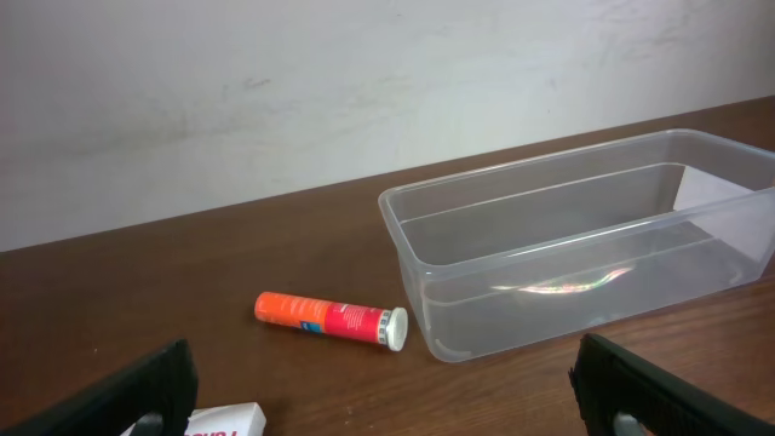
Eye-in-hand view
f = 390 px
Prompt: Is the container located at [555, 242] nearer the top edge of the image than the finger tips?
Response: yes

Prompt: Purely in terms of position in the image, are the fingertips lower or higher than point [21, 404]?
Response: higher

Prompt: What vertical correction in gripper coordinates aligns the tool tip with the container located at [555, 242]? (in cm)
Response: down by 5.9 cm

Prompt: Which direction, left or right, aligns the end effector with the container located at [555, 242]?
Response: right

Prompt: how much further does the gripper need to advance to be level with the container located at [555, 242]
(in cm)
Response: 16.1 cm

